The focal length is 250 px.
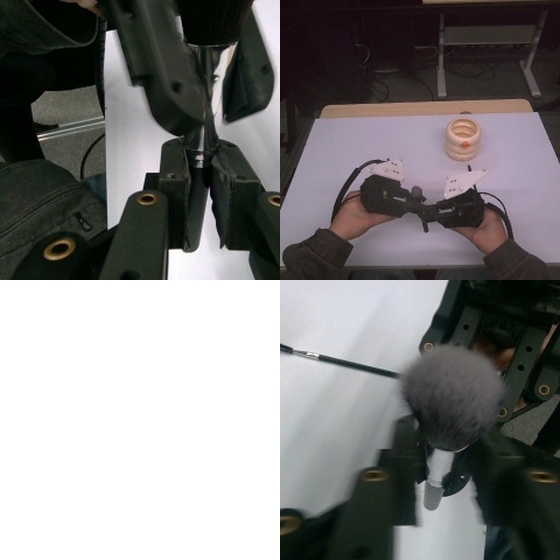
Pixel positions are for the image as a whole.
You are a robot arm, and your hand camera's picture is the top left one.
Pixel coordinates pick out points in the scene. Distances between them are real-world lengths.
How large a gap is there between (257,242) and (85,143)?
4.133ft

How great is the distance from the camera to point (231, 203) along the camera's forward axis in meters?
0.070

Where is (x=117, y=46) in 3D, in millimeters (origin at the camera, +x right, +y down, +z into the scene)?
(-35, -153, 420)

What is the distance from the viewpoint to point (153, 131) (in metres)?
0.276

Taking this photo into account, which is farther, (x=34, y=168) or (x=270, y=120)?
(x=34, y=168)

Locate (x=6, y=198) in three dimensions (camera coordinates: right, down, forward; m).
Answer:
(-0.150, 0.067, 0.308)

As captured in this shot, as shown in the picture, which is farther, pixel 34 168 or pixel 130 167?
pixel 34 168

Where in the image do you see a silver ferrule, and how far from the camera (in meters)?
(209, 64), 0.071 meters

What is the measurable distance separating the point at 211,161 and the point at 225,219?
0.85 inches

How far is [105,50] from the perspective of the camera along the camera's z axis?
411 millimetres

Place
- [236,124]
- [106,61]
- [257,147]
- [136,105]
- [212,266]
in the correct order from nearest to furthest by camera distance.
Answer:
1. [212,266]
2. [257,147]
3. [236,124]
4. [136,105]
5. [106,61]

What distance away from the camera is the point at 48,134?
4.521 ft

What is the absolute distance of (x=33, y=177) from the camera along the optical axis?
1.036ft

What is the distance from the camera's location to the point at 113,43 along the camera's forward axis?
427 millimetres

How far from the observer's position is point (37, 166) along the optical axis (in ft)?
1.082

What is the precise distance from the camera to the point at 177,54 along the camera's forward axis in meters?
0.071

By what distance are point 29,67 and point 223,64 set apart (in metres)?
0.344

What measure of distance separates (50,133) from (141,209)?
4.561 feet
